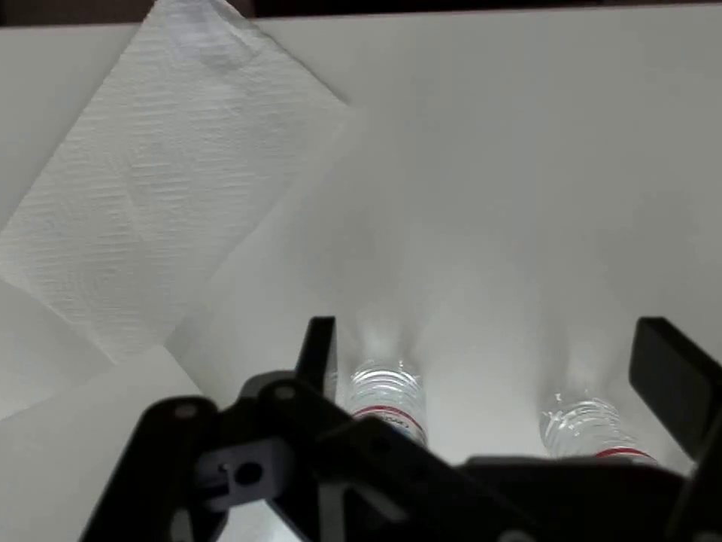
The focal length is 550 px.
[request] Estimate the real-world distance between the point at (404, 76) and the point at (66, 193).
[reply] 27.6 cm
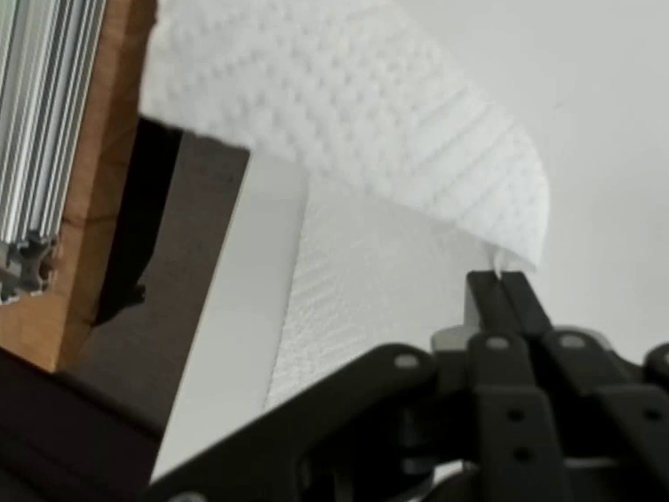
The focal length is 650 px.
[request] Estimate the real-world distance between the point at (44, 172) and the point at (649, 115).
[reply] 31.0 cm
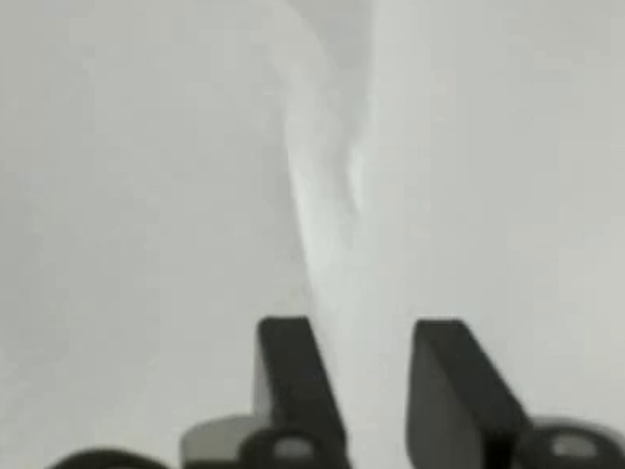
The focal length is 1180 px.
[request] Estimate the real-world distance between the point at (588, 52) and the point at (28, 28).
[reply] 12.0 cm
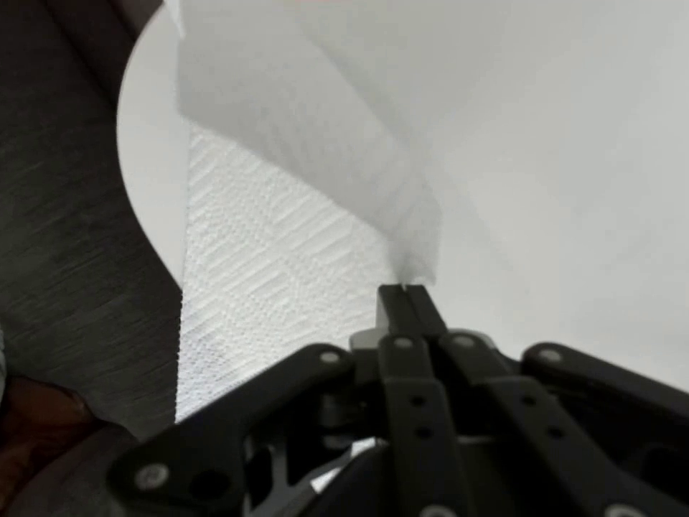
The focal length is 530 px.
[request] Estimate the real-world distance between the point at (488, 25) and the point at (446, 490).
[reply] 16.9 cm
